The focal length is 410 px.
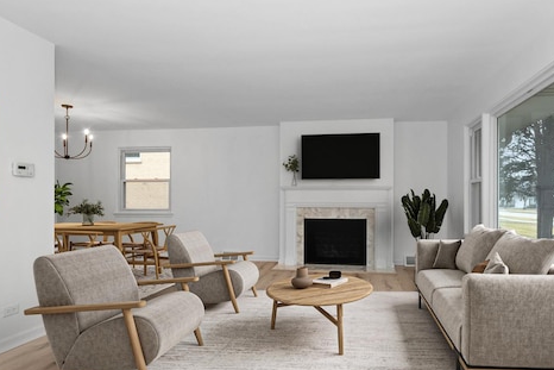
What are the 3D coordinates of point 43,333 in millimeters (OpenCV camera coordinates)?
(-1929, 1238, 3603)

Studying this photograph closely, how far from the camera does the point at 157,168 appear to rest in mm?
8010

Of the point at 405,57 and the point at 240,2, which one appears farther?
the point at 405,57

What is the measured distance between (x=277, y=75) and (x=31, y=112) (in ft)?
7.46

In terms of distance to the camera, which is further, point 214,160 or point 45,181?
point 214,160

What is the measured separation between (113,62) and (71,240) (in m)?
5.24

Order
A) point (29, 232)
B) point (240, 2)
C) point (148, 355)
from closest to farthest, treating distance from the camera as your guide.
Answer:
point (148, 355), point (240, 2), point (29, 232)

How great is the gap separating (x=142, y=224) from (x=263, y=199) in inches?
85.7

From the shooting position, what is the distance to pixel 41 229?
12.0 feet

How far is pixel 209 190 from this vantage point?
767 centimetres

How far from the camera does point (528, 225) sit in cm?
362

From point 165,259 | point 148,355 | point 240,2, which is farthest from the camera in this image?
point 165,259

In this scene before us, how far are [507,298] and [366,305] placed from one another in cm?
229

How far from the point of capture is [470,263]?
350 cm

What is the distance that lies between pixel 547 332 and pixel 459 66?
9.13ft

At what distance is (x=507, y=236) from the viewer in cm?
307

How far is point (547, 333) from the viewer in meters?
2.05

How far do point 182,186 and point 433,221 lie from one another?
4492 millimetres

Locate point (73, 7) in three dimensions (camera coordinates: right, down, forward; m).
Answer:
(-1.41, -1.23, 3.03)

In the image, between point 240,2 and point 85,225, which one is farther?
point 85,225

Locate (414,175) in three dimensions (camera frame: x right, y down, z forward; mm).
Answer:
(2332, -162, 6816)

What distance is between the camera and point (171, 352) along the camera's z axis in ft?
9.88

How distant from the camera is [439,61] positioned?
387 centimetres
